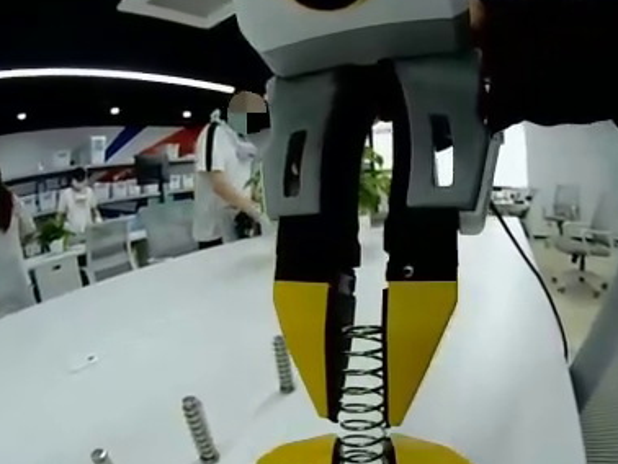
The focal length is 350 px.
Q1. how far away is the point at <566, 201> from the camera in this shot
A1. 389.4 cm

Q2. What's the camera-distance offset of the point at <136, 423> beyond the point at <589, 420>?
A2. 7.8 cm

Q3. How far away from the viewer does the point at <602, 203> sit?
A3. 341.8 cm

Q4. Guess how far the point at <429, 84> is from the lens.
A4. 10.9 cm

Q5. From where the camera is, is the point at <488, 440> the more distant one compared to the point at <72, 314>? Reply YES or NO.
A5. NO

